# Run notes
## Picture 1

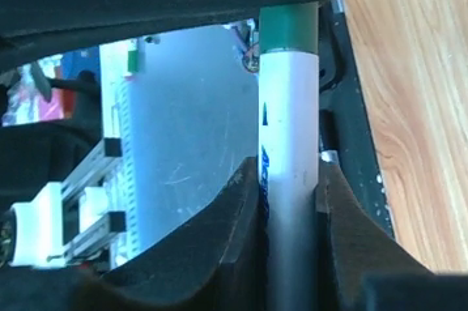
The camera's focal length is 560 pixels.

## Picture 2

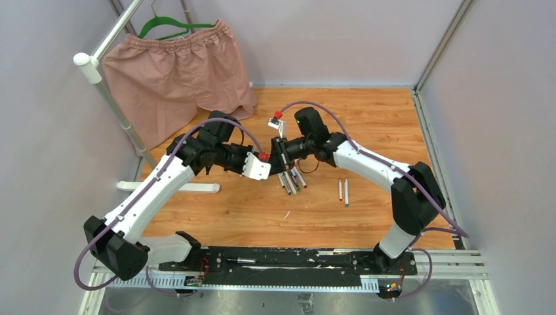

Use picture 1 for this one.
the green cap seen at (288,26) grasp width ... 0.5 inches
